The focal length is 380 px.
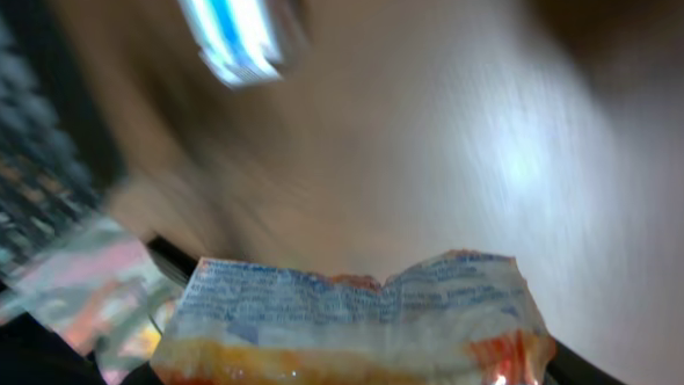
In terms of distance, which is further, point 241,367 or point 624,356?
point 624,356

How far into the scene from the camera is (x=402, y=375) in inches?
2.55

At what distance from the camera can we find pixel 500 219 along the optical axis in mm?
170

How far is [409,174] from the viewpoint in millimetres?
186

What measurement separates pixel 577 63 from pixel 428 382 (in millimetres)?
108

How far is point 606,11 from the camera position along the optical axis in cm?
10.6

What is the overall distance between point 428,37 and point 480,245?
0.336 feet

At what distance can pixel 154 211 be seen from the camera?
45.5 centimetres

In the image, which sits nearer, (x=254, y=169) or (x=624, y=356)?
(x=624, y=356)

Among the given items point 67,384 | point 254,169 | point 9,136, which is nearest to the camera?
point 67,384

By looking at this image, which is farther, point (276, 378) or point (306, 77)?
point (306, 77)

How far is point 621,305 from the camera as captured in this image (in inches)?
6.23

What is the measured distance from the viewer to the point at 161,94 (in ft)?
0.928

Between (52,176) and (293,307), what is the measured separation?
0.428 m

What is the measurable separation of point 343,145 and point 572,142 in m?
0.107

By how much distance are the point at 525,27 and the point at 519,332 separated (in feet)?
0.318

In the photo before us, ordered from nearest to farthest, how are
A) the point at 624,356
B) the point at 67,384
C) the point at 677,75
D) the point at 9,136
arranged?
the point at 677,75 < the point at 624,356 < the point at 67,384 < the point at 9,136

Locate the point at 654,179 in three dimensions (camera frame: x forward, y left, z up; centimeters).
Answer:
(12.4, -10.5, 0.5)

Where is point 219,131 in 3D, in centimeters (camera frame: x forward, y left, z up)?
(26.6, 8.6, 4.3)

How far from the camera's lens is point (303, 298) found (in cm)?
7.7

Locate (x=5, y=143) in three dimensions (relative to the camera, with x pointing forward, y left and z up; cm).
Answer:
(34.8, 31.0, 4.5)

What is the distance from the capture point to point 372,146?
0.190 m

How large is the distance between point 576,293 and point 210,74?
0.763ft
